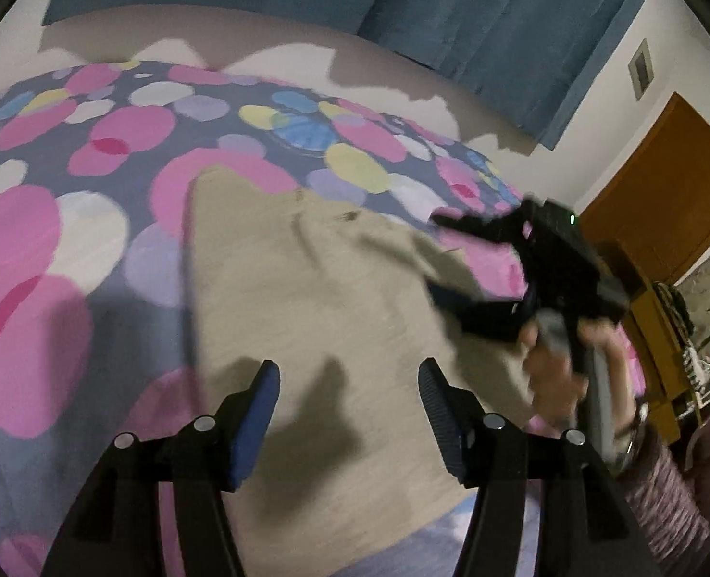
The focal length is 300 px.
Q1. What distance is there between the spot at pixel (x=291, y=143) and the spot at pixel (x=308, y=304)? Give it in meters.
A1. 0.276m.

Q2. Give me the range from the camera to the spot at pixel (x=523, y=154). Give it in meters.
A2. 1.038m.

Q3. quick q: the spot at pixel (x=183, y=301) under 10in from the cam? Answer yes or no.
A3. Yes.

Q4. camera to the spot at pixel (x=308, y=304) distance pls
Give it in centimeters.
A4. 17.8cm.

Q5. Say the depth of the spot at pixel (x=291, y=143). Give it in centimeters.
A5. 35.5cm.

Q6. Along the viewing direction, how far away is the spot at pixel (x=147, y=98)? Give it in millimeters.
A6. 282mm.

